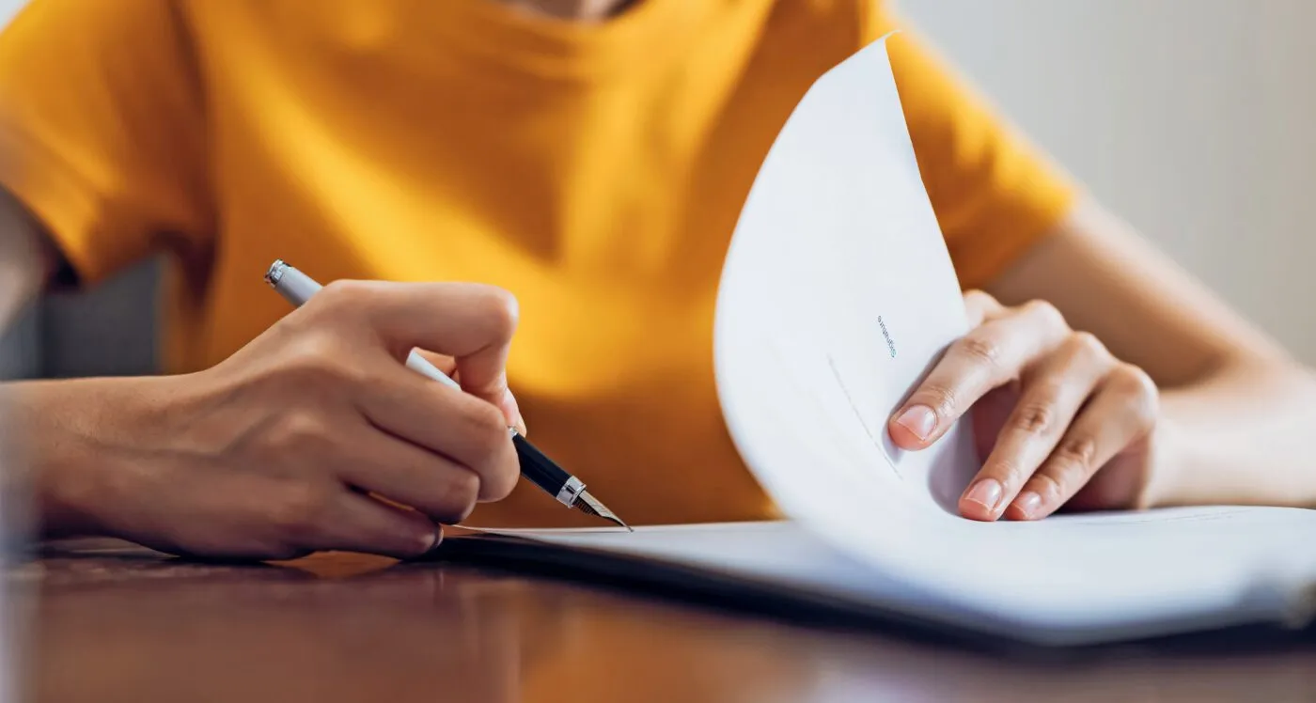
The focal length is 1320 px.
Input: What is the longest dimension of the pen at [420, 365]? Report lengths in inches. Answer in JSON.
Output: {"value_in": 5.3}
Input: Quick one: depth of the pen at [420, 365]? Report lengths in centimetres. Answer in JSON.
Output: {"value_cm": 39.8}
